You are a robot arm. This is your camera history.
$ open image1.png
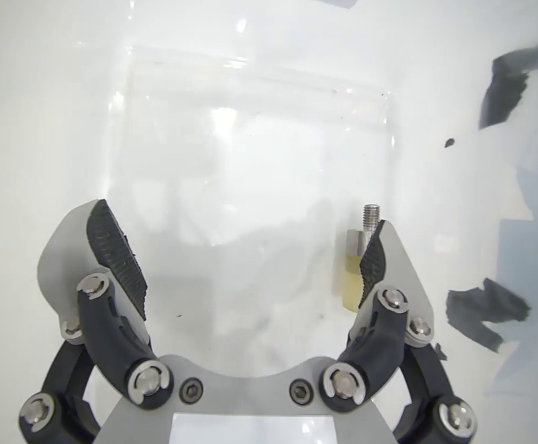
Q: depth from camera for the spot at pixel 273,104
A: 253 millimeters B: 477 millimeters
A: A
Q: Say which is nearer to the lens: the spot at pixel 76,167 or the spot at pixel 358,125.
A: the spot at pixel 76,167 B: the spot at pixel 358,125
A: A
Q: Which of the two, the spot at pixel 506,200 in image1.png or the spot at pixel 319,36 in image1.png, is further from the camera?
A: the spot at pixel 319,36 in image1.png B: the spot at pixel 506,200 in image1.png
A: B
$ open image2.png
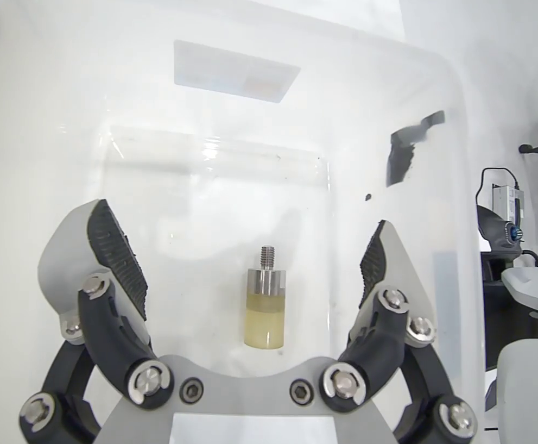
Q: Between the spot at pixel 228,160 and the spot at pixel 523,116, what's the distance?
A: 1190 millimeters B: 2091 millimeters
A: B
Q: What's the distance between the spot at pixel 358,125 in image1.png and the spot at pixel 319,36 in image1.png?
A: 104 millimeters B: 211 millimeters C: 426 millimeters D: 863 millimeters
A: A
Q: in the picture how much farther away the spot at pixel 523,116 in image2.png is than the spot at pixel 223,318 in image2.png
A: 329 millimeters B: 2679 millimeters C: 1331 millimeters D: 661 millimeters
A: C
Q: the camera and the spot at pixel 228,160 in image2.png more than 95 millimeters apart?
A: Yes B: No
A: A
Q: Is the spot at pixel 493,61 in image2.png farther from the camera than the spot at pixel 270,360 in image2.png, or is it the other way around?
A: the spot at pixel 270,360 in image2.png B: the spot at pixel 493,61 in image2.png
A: B
